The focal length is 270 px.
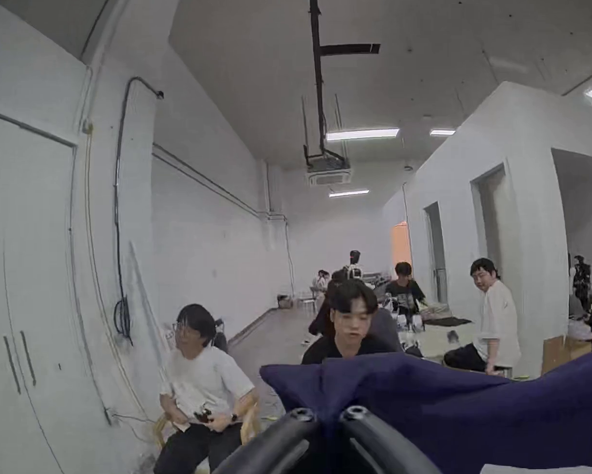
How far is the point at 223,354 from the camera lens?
4.457 ft

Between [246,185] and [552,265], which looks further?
[246,185]

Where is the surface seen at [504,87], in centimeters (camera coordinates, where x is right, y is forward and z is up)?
(203.2, 202.3, 166.2)

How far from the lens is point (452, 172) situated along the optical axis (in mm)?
3633

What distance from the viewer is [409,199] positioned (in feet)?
19.64

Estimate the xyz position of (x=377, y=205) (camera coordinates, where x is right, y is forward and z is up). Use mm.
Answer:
(2576, 8517, 1059)

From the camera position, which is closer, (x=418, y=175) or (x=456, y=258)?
(x=456, y=258)

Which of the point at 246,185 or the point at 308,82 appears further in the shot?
the point at 246,185

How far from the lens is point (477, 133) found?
9.052ft

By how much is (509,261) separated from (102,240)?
13.135ft

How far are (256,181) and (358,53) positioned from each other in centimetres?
543.9

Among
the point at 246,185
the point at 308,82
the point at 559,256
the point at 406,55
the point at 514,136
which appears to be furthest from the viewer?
the point at 246,185

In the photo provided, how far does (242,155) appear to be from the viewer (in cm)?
791.5

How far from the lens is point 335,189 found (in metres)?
8.81

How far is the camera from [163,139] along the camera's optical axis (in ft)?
12.27

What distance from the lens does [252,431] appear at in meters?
1.14

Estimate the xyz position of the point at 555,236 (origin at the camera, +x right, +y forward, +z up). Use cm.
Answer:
(243.5, 181.9, 12.7)

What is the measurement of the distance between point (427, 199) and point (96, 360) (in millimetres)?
5304

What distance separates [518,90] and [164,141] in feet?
14.89

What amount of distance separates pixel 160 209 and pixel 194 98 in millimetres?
2624

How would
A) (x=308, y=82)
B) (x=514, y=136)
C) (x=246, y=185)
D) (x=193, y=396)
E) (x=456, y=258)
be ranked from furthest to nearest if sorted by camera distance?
(x=246, y=185) > (x=308, y=82) > (x=456, y=258) > (x=514, y=136) > (x=193, y=396)

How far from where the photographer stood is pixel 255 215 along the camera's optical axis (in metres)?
8.55

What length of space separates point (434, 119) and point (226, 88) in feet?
17.97
